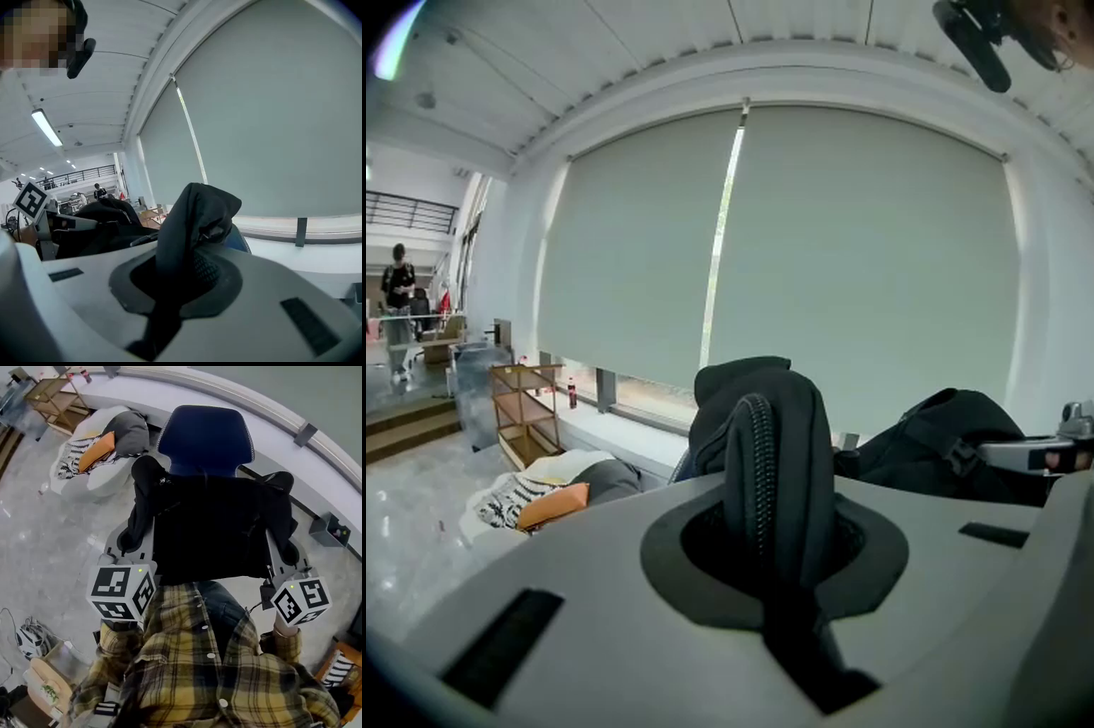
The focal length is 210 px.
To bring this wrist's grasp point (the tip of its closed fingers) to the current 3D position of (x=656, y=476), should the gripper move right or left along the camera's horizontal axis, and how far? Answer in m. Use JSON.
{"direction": "left", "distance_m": 0.430}

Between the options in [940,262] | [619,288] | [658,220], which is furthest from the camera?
[619,288]

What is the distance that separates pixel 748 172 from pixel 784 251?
513 millimetres

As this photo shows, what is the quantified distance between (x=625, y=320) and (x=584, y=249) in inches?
27.06

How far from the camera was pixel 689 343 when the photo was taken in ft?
3.691

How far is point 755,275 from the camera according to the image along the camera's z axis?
978mm

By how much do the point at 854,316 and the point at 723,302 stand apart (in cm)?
62.9

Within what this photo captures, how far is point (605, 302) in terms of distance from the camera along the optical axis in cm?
127.4

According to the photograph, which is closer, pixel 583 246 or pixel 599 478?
pixel 599 478

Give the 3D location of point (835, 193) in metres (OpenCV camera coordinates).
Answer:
(0.489, -0.838, 0.799)

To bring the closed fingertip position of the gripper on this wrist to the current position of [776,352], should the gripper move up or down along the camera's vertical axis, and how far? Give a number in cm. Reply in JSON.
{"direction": "up", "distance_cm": 10.4}

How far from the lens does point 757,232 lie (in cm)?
94.5

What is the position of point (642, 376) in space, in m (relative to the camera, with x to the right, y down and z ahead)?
(-0.518, 0.071, 1.248)

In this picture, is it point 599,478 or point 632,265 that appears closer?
point 599,478

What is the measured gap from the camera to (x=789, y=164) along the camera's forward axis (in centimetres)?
84.2

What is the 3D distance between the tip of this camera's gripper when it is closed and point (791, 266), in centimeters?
99.2

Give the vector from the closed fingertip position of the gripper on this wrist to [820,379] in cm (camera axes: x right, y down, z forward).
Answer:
(39.8, 2.5, 83.8)

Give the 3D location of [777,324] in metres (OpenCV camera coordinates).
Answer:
(0.221, -0.185, 0.975)

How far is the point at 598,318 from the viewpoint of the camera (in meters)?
1.310

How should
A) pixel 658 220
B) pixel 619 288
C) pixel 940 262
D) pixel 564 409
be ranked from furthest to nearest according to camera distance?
pixel 564 409 > pixel 619 288 > pixel 658 220 > pixel 940 262

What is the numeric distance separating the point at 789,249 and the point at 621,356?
112.5 cm

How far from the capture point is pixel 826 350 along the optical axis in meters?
0.921

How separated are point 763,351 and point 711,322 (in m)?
0.299

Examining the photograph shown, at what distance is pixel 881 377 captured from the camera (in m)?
0.853

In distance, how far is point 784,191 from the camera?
2.866 ft

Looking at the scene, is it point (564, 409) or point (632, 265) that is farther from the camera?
point (564, 409)

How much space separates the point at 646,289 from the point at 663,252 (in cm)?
22.7
